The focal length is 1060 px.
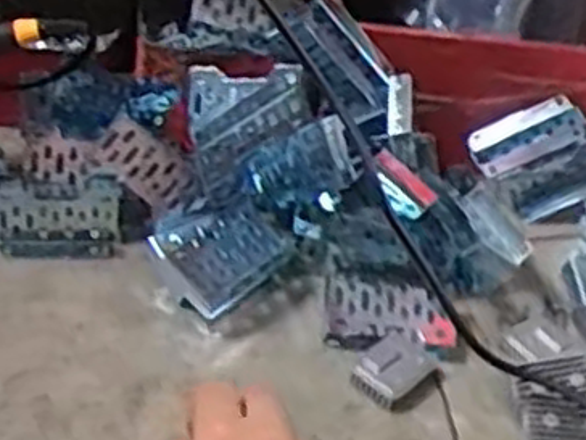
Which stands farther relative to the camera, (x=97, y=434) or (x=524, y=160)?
(x=524, y=160)

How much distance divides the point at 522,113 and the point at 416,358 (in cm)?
21.3

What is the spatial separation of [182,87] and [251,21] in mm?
65

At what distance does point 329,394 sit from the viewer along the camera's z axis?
0.593 metres

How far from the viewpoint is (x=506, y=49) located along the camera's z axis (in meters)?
0.704

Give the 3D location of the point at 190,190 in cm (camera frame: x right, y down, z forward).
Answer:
(-6.4, -1.8, 66.3)

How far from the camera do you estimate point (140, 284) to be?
0.630 meters

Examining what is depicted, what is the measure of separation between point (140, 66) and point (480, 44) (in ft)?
0.736

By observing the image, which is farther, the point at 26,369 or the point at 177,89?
the point at 177,89

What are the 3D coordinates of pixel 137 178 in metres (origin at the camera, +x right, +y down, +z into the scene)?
(-0.097, -0.026, 0.660)

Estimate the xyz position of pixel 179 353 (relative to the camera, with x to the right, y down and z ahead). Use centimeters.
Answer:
(-6.4, 7.6, 59.7)

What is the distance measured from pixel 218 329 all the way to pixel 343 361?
0.076 m

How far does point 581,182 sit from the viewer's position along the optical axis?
2.407 ft

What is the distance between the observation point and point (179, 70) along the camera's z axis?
2.272 ft

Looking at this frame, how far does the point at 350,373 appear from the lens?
0.600 m

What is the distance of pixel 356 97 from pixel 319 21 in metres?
0.055

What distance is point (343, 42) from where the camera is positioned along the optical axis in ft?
2.248

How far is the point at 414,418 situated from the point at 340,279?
10.1 cm

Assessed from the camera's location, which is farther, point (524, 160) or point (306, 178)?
point (524, 160)

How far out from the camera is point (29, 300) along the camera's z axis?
61.2 centimetres

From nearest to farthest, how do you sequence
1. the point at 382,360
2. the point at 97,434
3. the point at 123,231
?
the point at 97,434, the point at 382,360, the point at 123,231

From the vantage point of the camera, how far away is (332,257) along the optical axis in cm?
65.6

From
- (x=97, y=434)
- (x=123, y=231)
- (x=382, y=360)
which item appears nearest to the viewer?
(x=97, y=434)
